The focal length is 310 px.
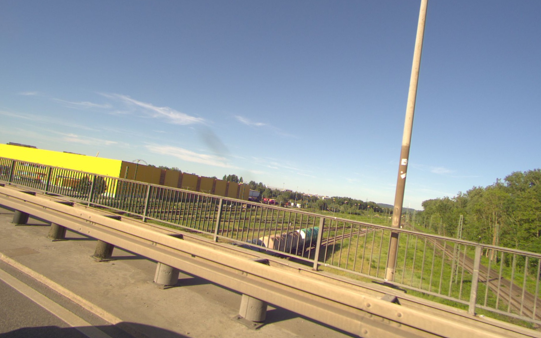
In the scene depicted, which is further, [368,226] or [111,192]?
[111,192]

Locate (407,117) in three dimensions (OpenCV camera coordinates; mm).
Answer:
(2448, -885, 5381)

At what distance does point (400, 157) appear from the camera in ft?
18.1

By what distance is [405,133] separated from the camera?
533 centimetres

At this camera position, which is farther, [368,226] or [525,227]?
[525,227]

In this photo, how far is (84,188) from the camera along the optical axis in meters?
9.66

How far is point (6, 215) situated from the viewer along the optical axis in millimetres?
6641

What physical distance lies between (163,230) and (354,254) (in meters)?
38.7

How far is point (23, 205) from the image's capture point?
528 centimetres

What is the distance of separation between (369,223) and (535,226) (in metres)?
95.2

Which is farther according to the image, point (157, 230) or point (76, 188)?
point (157, 230)

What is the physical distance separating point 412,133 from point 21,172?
1319 centimetres

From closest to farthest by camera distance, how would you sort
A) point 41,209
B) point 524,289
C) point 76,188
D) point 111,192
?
point 41,209
point 111,192
point 76,188
point 524,289

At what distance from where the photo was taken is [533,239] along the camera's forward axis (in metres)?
74.1

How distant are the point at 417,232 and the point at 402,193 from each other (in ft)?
2.55

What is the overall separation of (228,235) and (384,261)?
1291 inches

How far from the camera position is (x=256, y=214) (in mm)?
6429

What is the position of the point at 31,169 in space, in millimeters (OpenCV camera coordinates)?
(-8578, 29, 11352)

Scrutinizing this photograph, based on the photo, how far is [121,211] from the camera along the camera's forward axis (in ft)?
28.5

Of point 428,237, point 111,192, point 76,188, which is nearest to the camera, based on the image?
point 428,237

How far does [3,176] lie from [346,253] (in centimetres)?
6085

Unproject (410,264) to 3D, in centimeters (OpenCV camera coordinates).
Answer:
(2742, 1806, 5802)

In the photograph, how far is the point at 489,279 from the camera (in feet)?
198
